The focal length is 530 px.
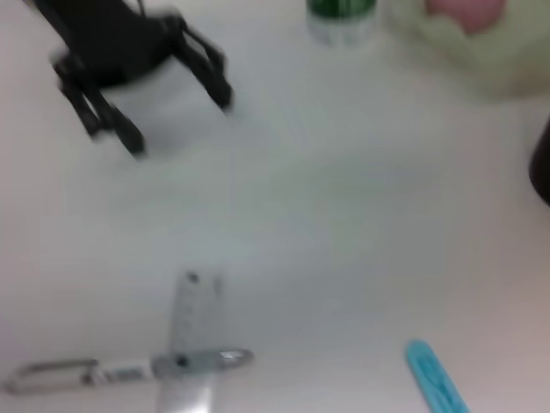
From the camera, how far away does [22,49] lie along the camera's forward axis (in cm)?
51.8

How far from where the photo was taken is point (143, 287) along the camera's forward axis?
347mm

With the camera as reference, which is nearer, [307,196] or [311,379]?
[311,379]

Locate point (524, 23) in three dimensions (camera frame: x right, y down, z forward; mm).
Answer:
(209, -154, 448)

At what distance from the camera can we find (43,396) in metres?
0.313

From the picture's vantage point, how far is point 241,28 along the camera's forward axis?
49.9cm

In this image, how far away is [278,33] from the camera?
0.488 metres

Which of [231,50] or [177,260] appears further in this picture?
[231,50]

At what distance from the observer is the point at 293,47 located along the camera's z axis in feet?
1.556

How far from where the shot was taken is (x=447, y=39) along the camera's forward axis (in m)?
0.392

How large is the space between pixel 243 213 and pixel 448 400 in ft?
0.572

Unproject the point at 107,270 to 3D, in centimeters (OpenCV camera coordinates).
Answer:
(-11.2, 4.3, 35.8)

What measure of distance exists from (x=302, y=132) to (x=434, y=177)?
10.5 cm

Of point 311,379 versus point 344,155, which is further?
point 344,155

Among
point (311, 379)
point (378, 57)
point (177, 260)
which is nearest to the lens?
point (311, 379)

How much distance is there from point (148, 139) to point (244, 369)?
0.679 feet

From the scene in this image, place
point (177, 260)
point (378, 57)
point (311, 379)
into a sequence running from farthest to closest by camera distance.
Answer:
point (378, 57)
point (177, 260)
point (311, 379)

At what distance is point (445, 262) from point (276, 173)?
0.440 feet

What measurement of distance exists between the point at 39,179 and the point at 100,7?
140 millimetres

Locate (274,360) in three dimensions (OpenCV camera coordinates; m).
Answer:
(0.000, 0.089, 0.309)

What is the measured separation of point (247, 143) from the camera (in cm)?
41.2

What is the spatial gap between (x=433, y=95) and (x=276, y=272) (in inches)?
7.67

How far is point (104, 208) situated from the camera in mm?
390
